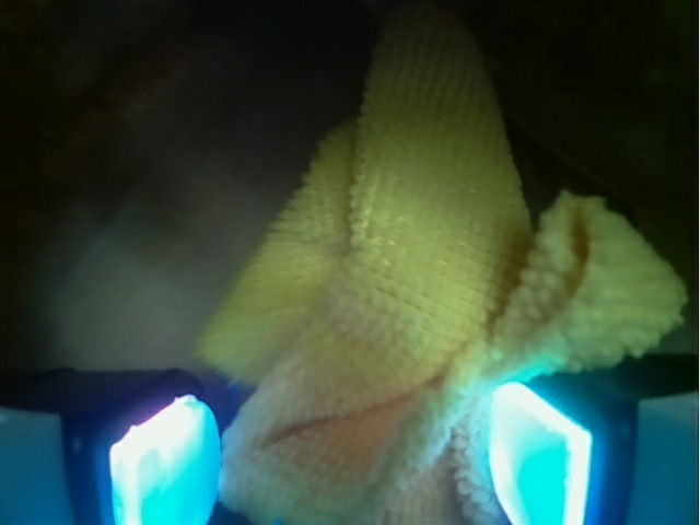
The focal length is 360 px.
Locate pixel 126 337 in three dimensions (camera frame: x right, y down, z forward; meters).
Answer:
(-0.045, 0.015, 0.077)

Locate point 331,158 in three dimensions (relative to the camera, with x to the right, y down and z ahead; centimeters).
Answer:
(0.0, -2.4, 7.8)

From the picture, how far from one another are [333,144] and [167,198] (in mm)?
38

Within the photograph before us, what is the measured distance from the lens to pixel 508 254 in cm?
7.2

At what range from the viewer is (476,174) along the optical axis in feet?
0.24

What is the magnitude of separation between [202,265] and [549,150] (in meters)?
0.08

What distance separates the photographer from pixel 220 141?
0.08 m

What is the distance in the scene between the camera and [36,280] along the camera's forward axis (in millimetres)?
78

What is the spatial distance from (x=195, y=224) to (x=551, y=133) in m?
0.08

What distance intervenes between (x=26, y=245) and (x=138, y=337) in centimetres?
3.4

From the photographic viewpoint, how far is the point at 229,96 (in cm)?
7.9

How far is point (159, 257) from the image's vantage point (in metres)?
0.08

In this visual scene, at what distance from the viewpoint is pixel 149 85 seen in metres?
0.08

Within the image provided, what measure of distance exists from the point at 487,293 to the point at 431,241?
15 mm

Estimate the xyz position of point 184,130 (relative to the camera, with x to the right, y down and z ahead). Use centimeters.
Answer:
(-3.3, -3.1, 7.9)

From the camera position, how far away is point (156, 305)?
0.08m

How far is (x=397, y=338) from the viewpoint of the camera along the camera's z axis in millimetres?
70
